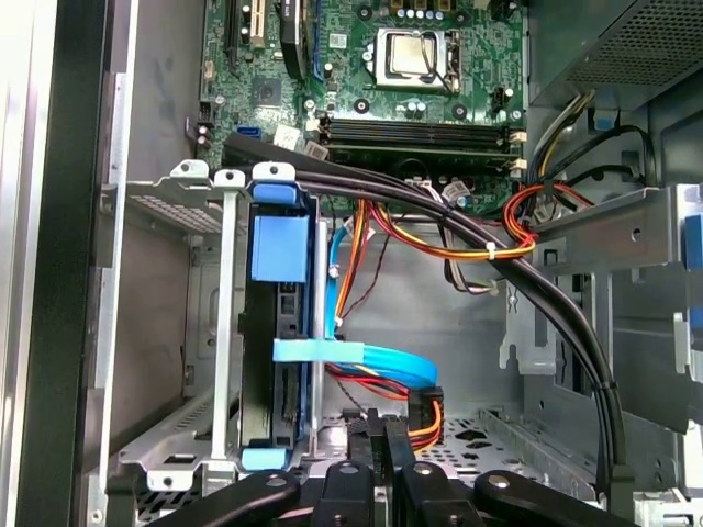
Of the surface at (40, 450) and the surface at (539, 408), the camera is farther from the surface at (539, 408).
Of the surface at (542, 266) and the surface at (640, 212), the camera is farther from the surface at (542, 266).
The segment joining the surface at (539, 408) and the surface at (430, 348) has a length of 3 in.
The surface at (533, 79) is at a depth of 13 in.
